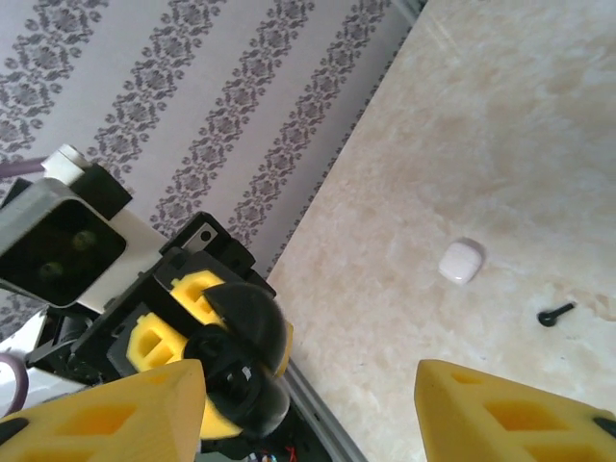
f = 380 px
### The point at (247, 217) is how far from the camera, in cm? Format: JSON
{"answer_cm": 76.9}

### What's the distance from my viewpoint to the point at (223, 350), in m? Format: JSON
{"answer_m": 0.139}

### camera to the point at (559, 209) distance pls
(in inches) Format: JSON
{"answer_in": 15.5}

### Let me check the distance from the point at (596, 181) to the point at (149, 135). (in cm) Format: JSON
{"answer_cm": 62.5}

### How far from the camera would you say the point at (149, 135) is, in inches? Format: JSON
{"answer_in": 25.0}

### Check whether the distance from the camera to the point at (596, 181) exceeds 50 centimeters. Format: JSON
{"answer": false}

